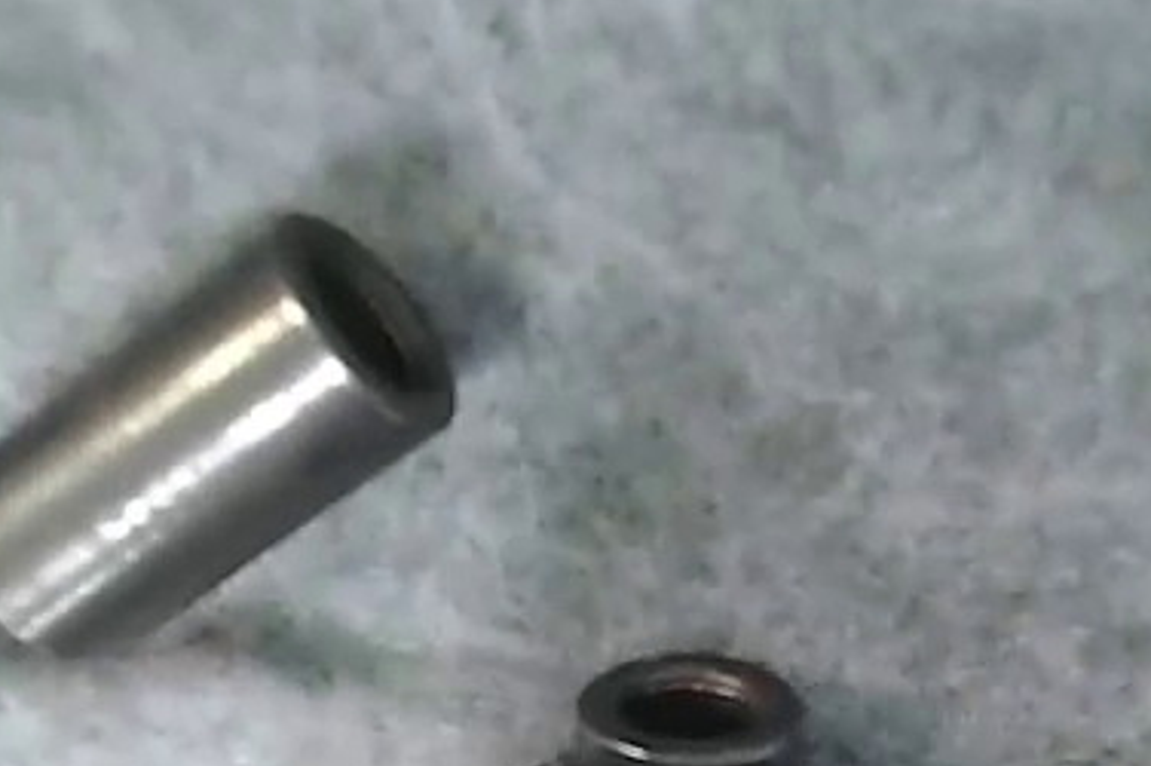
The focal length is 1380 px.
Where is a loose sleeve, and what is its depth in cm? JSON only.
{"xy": [194, 479], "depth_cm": 9.5}
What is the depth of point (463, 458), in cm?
11.0
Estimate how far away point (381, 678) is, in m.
0.12
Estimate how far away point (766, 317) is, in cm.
10.5
